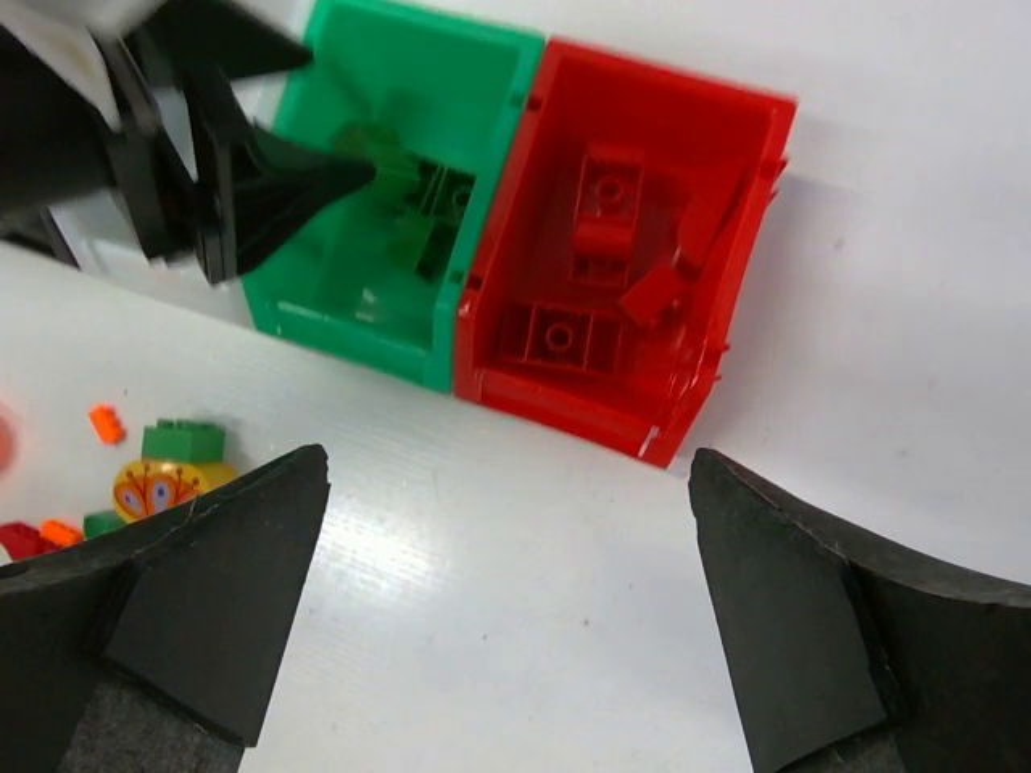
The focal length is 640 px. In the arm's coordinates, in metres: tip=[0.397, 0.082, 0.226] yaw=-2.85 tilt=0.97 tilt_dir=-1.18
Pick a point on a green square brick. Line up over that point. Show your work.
Green square brick: pixel (181, 442)
Spot straight below the gripper: (576, 448)
Error right in the picture ≈ -0.225 m
Error up in the picture ≈ 0.003 m
Picture right, in the arm's axes = (cos(yaw), sin(yaw)) = (cos(-2.85), sin(-2.85)) = (-0.958, -0.287)
Picture up, in the arm's axes = (-sin(yaw), cos(yaw)) = (0.287, -0.958)
Move = error right × picture right + error up × picture up = -0.225 × (-0.958, -0.287) + 0.003 × (0.287, -0.958) = (0.216, 0.062) m
Target = tip + move = (0.397, 0.082) + (0.216, 0.062) = (0.613, 0.144) m
Distance to move = √(0.216² + 0.062²) = 0.225 m
Lined up already (within 0.02 m)? 0.225 ≥ 0.02, so no
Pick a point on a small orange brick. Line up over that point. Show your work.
Small orange brick: pixel (108, 427)
Spot straight below the gripper: (576, 448)
Error right in the picture ≈ -0.294 m
Error up in the picture ≈ 0.011 m
Picture right, in the arm's axes = (cos(yaw), sin(yaw)) = (cos(-2.85), sin(-2.85)) = (-0.958, -0.287)
Picture up, in the arm's axes = (-sin(yaw), cos(yaw)) = (0.287, -0.958)
Move = error right × picture right + error up × picture up = -0.294 × (-0.958, -0.287) + 0.011 × (0.287, -0.958) = (0.285, 0.074) m
Target = tip + move = (0.397, 0.082) + (0.285, 0.074) = (0.682, 0.156) m
Distance to move = √(0.285² + 0.074²) = 0.294 m
Lined up already (within 0.02 m)? 0.294 ≥ 0.02, so no
